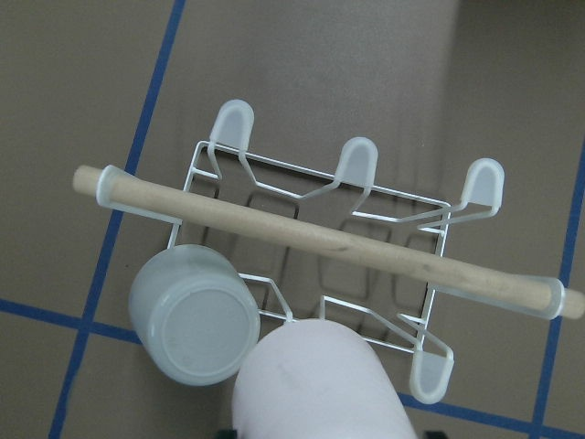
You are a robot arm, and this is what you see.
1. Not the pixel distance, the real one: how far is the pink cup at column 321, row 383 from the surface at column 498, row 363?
approximately 295 millimeters
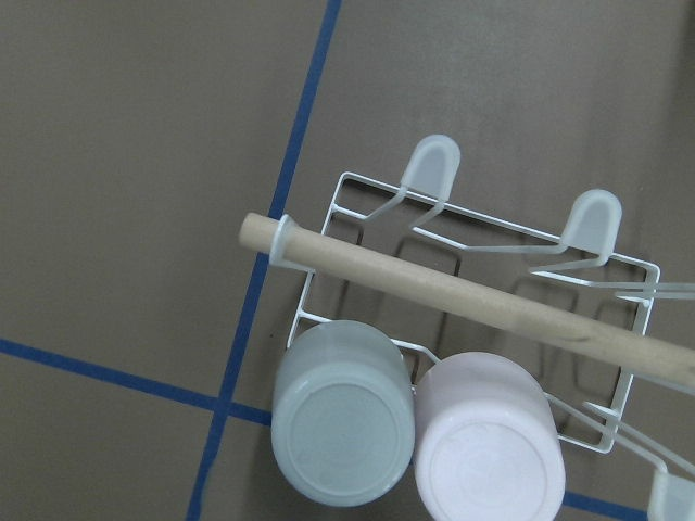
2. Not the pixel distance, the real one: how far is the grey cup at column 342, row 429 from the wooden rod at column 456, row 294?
approximately 69 millimeters
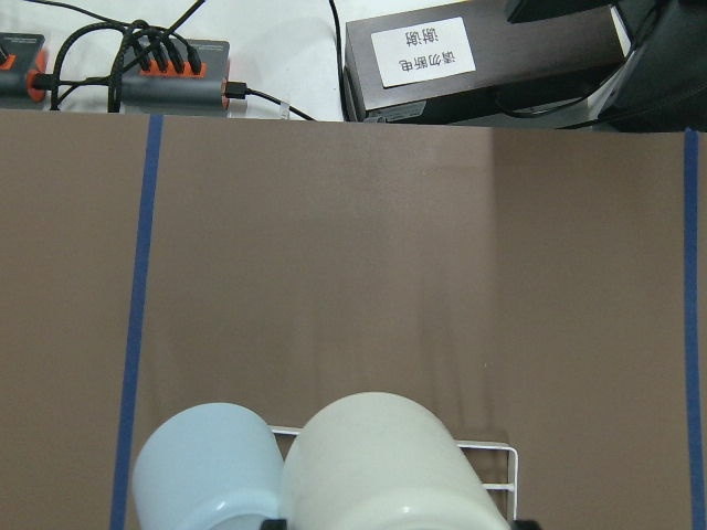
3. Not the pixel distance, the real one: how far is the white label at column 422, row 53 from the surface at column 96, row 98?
approximately 305 millimeters
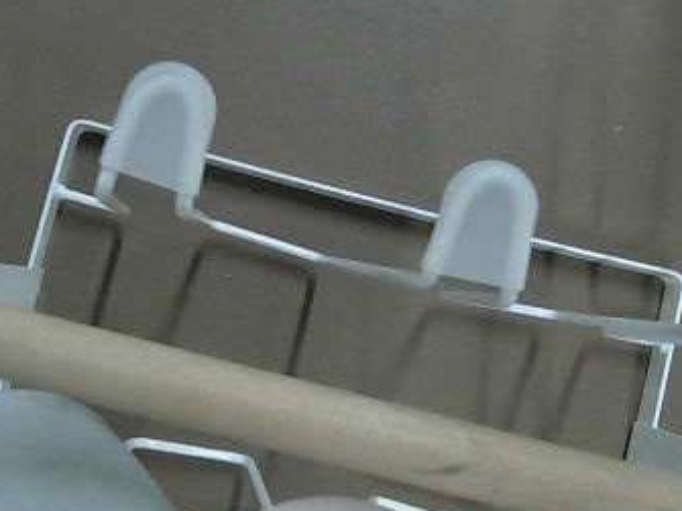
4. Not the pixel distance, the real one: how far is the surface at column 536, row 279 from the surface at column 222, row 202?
approximately 119 millimeters
